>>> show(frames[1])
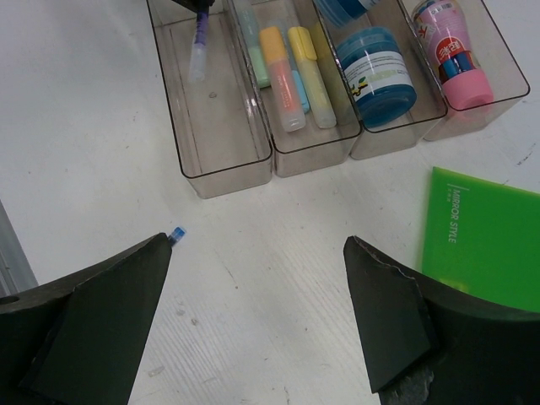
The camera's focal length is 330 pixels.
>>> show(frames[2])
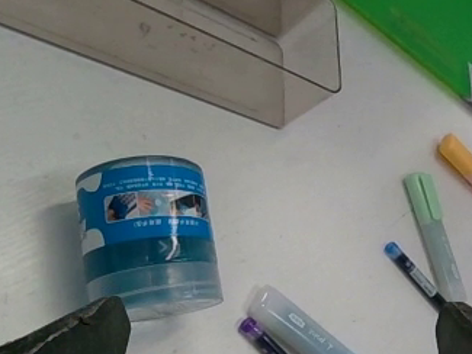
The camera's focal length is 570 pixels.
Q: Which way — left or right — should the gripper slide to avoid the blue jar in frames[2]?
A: right
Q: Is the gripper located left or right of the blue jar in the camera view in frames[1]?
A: left
